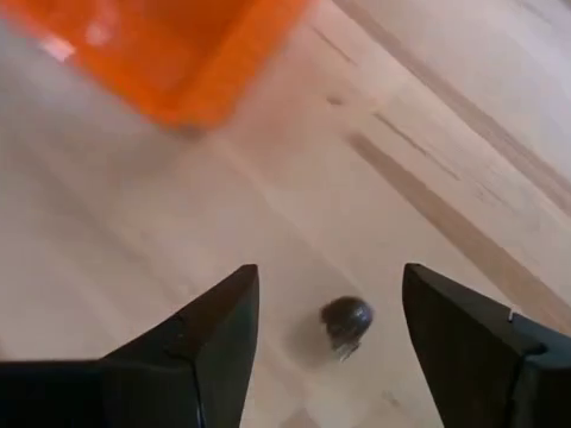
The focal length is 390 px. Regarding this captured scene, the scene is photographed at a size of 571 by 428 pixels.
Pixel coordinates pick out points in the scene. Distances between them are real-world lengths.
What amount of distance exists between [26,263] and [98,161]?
5.7 centimetres

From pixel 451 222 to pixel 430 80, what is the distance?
0.212ft

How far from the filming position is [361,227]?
0.17m

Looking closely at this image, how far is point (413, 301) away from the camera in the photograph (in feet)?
0.32

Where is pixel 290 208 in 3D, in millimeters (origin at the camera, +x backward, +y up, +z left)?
(-170, 2, -3)

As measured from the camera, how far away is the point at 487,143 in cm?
16.4

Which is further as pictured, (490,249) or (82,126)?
(82,126)

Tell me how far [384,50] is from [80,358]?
19.4 centimetres

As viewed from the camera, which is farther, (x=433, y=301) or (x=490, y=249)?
(x=490, y=249)

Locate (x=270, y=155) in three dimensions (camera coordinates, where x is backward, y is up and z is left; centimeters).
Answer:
(-17.3, 2.6, 0.6)

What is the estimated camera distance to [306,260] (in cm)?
16.7

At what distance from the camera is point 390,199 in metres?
0.17

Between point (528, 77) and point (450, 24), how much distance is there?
0.139 feet

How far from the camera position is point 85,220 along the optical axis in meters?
0.18

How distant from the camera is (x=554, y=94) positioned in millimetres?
163

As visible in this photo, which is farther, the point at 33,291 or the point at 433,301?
the point at 33,291

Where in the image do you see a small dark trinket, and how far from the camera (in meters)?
(346, 320), 0.163 meters

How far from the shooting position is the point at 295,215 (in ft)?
0.56
